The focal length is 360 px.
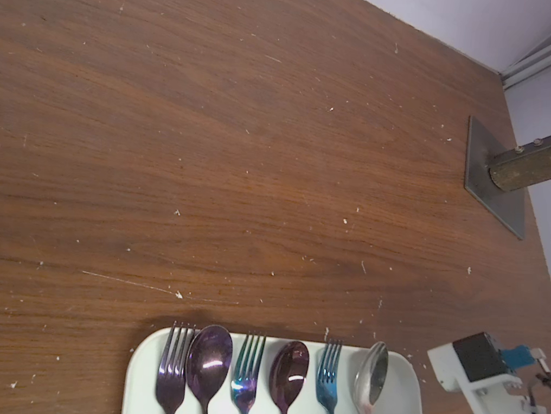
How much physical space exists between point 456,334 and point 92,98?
0.519 m

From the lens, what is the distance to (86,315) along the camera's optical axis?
0.826 feet

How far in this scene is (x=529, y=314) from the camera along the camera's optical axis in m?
0.680

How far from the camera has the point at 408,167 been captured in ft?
1.975

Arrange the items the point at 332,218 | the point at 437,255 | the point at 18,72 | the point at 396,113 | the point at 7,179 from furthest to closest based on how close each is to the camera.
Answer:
the point at 396,113
the point at 437,255
the point at 332,218
the point at 18,72
the point at 7,179

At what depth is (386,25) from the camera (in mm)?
714

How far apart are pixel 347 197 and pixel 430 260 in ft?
0.502

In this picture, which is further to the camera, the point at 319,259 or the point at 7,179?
the point at 319,259

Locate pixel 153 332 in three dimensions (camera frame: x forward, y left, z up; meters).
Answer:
(0.282, 0.100, -0.096)

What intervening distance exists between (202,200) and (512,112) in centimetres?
79.7

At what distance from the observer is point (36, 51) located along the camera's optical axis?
0.961ft

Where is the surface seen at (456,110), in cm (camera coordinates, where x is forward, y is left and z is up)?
(76.1, -31.5, 16.2)

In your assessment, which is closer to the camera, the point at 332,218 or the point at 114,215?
the point at 114,215

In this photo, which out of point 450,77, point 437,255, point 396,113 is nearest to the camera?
point 437,255

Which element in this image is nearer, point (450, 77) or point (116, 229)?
point (116, 229)

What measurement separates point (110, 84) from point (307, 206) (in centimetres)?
25.1

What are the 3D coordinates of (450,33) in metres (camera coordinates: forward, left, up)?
(0.787, -0.314, 0.303)

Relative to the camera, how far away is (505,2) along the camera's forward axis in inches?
29.80

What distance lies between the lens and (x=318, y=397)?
36.2 centimetres

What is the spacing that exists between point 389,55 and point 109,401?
2.126 feet

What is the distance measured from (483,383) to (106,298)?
0.300m

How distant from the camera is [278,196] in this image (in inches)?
16.69

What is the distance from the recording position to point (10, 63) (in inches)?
10.82
